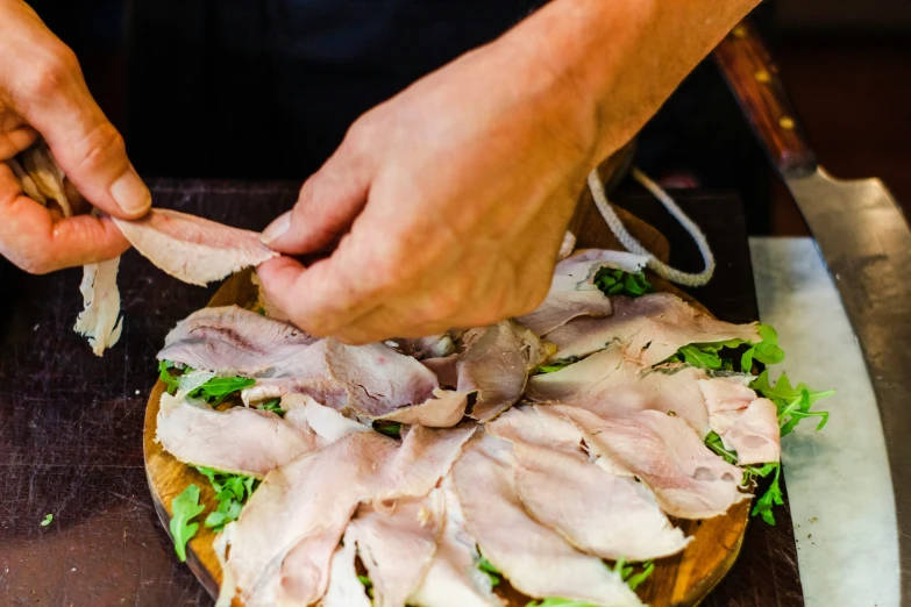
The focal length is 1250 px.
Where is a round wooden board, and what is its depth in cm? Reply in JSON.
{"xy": [655, 593], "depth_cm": 52.2}
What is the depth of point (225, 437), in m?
0.559
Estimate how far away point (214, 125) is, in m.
0.798
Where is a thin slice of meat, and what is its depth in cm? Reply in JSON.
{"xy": [645, 330], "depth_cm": 59.5}
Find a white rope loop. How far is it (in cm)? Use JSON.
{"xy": [639, 247], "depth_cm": 65.7}
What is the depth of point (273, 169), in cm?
82.2
